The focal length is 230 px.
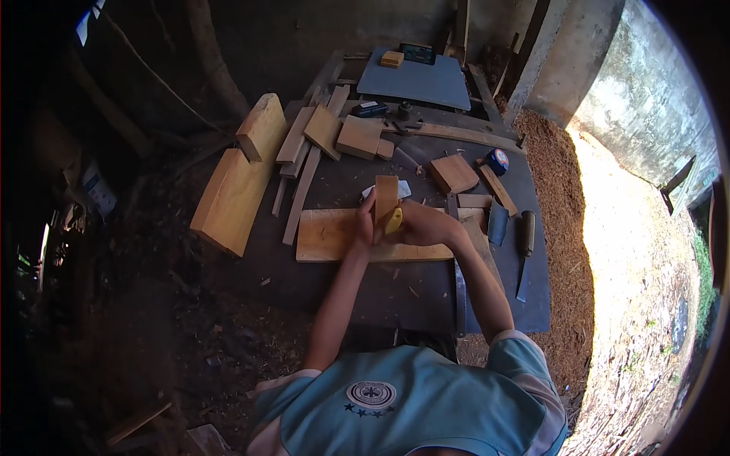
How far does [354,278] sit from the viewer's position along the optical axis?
0.408m

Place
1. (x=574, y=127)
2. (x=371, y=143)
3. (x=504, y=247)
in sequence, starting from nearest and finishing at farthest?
(x=504, y=247) → (x=371, y=143) → (x=574, y=127)

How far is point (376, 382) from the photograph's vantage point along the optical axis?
236 mm

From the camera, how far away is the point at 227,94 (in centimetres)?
97.8

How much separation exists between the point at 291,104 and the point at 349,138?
0.335 metres

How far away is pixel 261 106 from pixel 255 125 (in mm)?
64

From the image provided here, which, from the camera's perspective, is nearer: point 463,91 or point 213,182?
point 213,182

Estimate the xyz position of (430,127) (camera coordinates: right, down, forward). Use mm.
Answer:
(174, -311, 606)

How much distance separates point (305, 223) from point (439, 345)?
37.9 cm

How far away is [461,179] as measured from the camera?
20.07 inches

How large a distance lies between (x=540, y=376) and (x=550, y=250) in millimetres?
1335

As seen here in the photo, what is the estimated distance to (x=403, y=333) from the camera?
431mm

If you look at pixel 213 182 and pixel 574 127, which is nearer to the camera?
pixel 213 182

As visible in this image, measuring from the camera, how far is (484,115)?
703mm

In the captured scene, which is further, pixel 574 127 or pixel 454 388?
pixel 574 127

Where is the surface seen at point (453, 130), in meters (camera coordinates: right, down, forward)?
(0.248, -0.310, 0.609)

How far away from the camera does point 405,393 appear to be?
0.210 metres

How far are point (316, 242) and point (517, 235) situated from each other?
0.464 m

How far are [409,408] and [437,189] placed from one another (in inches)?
18.37

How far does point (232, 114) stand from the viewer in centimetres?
110.3

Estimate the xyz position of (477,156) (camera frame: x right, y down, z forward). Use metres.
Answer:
(0.302, -0.221, 0.576)

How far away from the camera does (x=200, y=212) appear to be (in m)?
0.335

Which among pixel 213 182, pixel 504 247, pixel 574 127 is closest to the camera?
pixel 213 182
